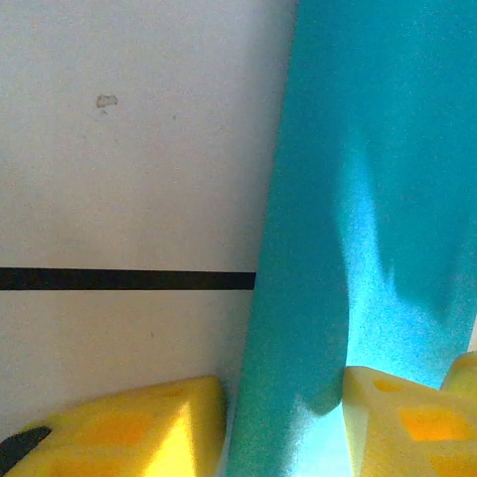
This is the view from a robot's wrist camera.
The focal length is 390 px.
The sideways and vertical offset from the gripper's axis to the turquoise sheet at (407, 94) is 0.030 m to the right and 0.063 m up.
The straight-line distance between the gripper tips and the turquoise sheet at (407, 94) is 0.074 m.
